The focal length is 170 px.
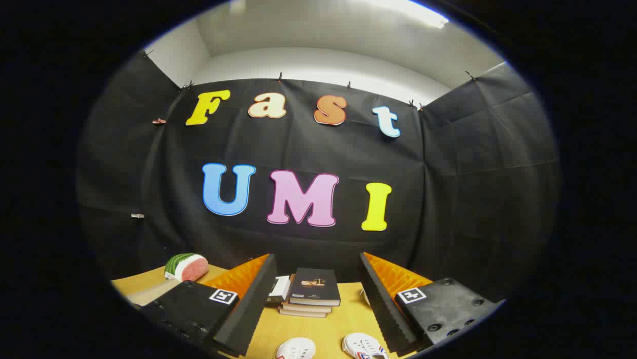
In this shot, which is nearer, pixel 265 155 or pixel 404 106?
pixel 265 155

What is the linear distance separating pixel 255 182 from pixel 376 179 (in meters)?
0.73

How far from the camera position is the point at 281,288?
46.2cm

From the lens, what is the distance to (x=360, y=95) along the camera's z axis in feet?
3.90

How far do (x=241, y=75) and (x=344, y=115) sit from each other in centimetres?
104.7

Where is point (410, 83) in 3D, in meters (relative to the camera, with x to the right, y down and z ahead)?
(1.061, -1.306, 1.416)

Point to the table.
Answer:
[341, 316]

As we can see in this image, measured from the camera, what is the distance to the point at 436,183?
1.00 metres

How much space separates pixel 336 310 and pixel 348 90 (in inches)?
62.80

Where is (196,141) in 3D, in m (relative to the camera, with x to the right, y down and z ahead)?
(-0.828, -0.305, 0.900)

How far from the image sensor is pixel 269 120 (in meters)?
0.99

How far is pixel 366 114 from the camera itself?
114.1 centimetres

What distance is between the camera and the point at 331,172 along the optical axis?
0.98 metres

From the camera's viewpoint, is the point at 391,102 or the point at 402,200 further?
the point at 391,102

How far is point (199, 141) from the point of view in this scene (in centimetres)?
90.3

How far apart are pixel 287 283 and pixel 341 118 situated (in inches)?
44.24

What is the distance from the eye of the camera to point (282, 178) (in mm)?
925

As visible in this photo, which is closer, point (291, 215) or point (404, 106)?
point (291, 215)
